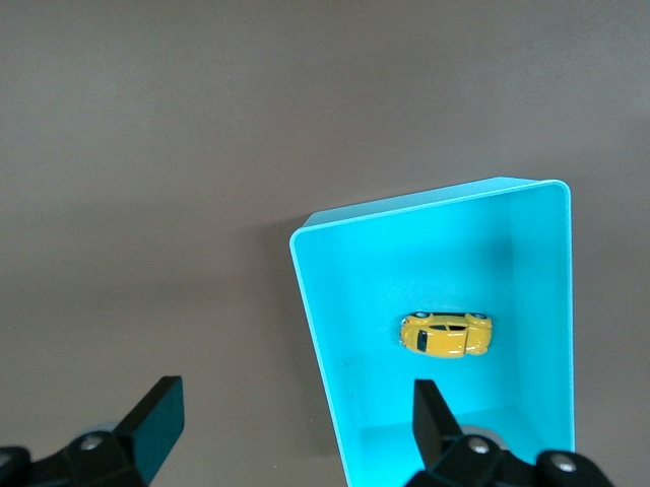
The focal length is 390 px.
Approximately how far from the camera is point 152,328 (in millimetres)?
479

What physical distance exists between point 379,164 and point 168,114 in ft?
0.744

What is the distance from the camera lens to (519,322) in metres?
0.461

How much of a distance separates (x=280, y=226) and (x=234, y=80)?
0.158 m

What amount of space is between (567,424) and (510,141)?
29.6 centimetres

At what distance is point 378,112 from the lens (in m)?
0.403

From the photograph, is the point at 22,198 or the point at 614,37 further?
the point at 22,198

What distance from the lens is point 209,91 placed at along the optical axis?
0.399 m

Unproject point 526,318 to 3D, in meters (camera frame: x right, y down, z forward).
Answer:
(0.225, 0.083, 0.442)

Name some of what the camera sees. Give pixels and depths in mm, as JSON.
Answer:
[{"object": "car", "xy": [446, 333], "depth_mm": 442}, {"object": "bin", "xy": [316, 305], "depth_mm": 394}]

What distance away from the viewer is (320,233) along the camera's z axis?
44.0 centimetres

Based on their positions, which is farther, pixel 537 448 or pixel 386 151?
pixel 537 448

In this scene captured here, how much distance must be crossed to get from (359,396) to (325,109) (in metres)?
0.352

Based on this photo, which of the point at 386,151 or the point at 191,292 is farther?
the point at 191,292

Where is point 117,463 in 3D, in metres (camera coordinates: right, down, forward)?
(-0.053, 0.055, 0.098)

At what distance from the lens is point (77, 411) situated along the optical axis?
0.516 meters

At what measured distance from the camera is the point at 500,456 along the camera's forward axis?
101 millimetres

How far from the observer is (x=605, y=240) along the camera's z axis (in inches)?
17.30
